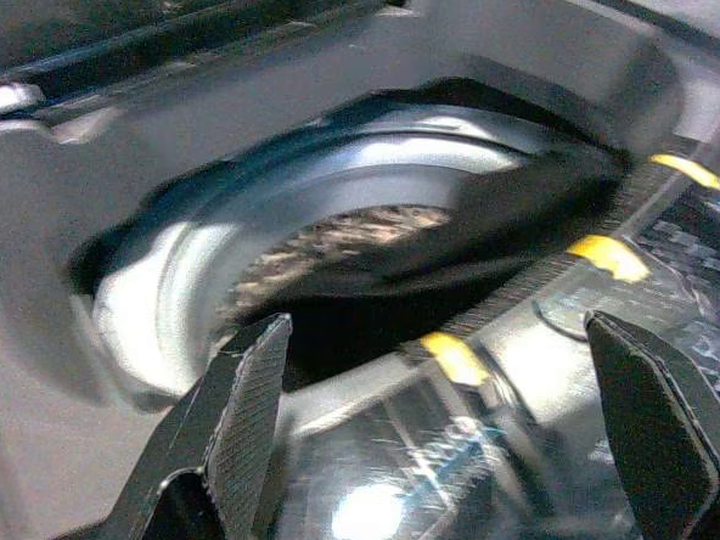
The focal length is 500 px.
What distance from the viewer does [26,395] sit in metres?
0.160

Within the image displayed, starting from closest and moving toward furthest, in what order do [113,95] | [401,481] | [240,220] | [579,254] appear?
[401,481]
[579,254]
[113,95]
[240,220]

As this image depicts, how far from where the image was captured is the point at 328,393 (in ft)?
0.519

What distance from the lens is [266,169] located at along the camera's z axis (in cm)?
45.8

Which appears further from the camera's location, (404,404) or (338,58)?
(338,58)

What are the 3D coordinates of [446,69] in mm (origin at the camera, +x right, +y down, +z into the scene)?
(80, -184, 450)

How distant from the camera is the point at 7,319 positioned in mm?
188

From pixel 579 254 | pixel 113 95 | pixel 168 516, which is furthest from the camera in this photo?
pixel 113 95

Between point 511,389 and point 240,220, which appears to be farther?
point 240,220

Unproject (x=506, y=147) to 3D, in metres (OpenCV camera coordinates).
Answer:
(0.143, -0.119, 0.477)

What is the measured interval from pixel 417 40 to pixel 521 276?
0.971ft

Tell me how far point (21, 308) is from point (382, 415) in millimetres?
159

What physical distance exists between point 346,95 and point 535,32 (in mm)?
163

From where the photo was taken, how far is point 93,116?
0.303m

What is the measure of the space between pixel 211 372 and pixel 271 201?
1.365 feet

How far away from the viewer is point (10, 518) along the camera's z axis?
130 millimetres

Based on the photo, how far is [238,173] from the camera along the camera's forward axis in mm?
438

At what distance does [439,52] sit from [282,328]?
0.398 metres

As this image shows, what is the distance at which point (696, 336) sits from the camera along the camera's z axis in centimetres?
17.8

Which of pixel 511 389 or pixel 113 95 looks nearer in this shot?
pixel 511 389

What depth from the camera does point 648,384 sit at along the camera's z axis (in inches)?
3.11

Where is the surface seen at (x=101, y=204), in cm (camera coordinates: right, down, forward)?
(-17.2, -4.3, 33.2)

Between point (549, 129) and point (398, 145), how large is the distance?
15.0 centimetres
